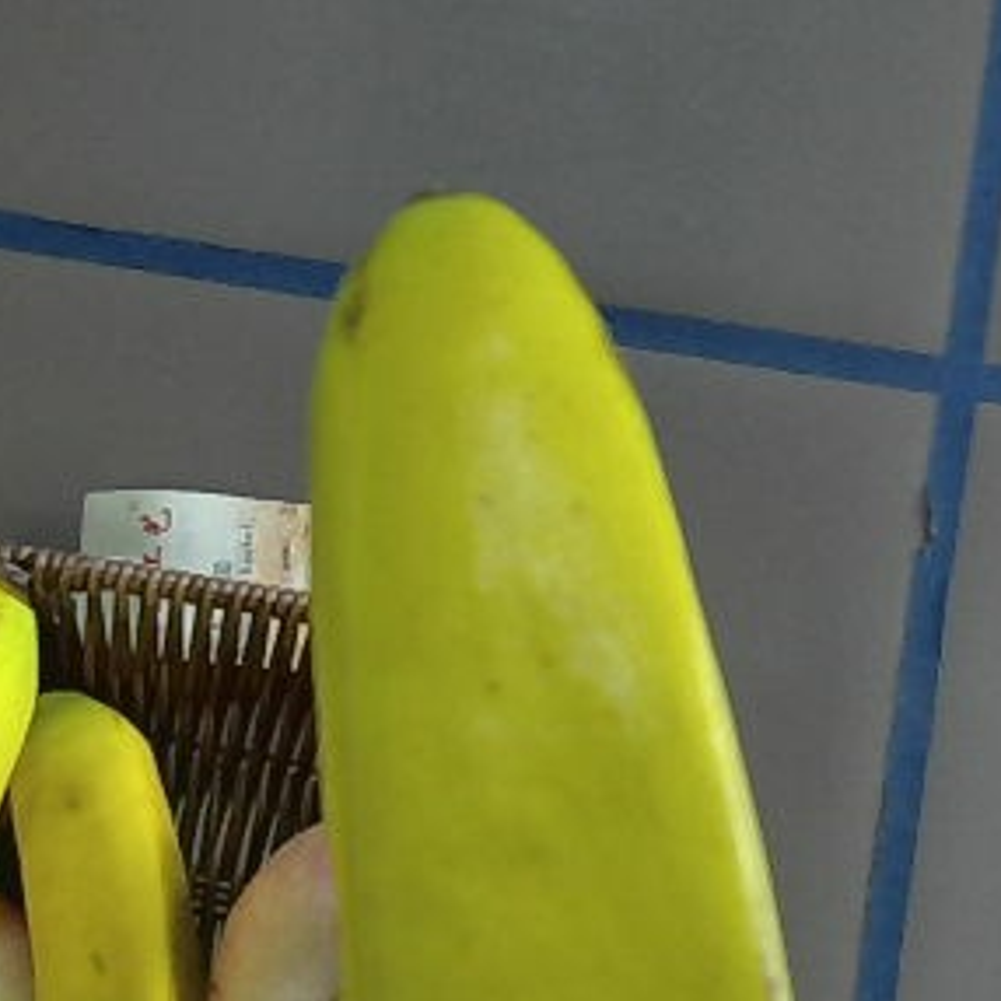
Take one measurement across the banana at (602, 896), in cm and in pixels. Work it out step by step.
Actual span ≈ 3.4 cm
Edges: (343, 927), (767, 877)
Span in the image = √((767 - 343)² + (927 - 877)²) = 427 px
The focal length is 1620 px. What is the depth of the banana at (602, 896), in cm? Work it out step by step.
Distance from the camera = focal length · actual span / span in the image = 1620 · 3.4 / 427 = 12.9 cm
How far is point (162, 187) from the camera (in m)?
0.42
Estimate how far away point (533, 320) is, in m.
0.14
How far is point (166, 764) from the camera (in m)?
0.39
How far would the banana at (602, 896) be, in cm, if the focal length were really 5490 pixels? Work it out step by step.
Distance from the camera = focal length · actual span / span in the image = 5490 · 3.4 / 427 = 43.7 cm
